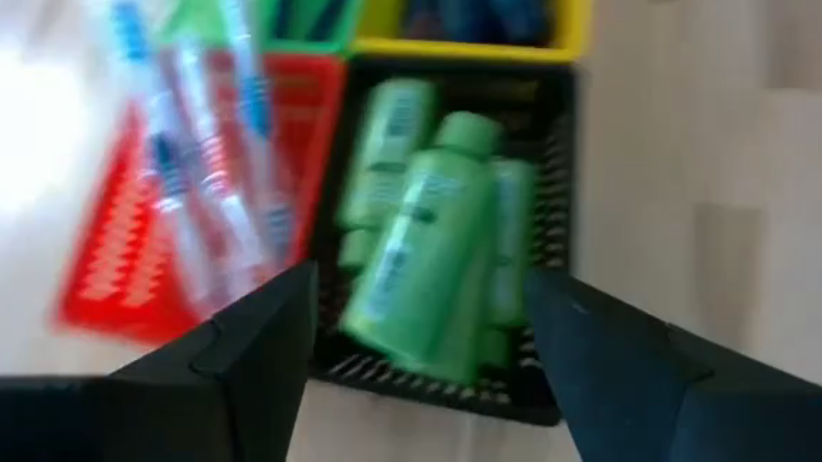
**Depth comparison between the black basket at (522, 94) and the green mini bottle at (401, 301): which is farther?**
I'd go with the black basket.

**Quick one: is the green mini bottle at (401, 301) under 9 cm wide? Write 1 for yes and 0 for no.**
1

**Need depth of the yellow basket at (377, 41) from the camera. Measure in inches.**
Maybe 9.6 in.

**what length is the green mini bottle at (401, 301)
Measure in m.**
About 0.113 m.

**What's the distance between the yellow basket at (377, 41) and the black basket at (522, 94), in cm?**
It comes to 8.0 cm.

